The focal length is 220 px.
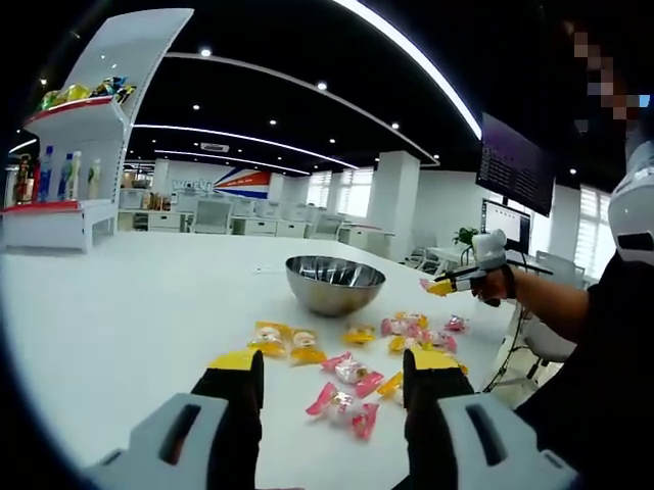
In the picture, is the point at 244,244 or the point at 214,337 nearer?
the point at 214,337

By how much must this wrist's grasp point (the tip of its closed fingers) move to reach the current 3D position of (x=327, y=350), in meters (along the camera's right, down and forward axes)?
(-0.006, 0.101, 0.172)

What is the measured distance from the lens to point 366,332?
1.089 feet

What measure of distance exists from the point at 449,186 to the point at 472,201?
0.73 meters

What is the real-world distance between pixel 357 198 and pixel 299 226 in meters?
3.49

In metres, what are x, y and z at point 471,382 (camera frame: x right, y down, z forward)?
(0.206, 0.200, 0.226)

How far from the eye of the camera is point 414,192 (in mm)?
4479

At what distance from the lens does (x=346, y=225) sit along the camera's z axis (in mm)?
3306

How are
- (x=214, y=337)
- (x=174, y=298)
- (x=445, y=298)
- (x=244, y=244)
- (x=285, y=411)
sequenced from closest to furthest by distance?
(x=285, y=411), (x=214, y=337), (x=174, y=298), (x=445, y=298), (x=244, y=244)

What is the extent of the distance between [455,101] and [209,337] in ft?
9.48

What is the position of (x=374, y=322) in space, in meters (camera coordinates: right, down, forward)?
(0.082, 0.147, 0.409)

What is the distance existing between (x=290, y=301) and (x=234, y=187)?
21.712 feet

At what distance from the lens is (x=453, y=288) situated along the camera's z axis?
1.263 ft

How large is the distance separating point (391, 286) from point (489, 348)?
0.38 m

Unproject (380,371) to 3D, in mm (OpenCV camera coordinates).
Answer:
(66, 170, 260)

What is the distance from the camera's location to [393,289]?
2.076ft

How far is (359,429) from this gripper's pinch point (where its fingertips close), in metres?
0.13

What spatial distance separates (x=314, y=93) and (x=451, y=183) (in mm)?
3686

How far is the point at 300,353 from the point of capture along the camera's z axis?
0.26m

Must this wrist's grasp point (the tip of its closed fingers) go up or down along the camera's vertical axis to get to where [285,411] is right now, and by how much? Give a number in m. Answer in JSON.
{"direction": "down", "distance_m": 0.117}

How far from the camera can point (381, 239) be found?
4035 mm

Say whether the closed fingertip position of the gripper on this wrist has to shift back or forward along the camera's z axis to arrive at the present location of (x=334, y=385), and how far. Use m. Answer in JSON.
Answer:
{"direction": "forward", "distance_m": 0.099}

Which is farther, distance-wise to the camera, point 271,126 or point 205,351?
point 271,126

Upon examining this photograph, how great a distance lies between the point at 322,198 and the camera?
6.26 meters

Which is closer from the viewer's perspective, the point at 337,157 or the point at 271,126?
the point at 271,126

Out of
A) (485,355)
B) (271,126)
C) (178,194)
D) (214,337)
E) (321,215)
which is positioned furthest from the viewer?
(271,126)

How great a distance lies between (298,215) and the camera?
9.246ft
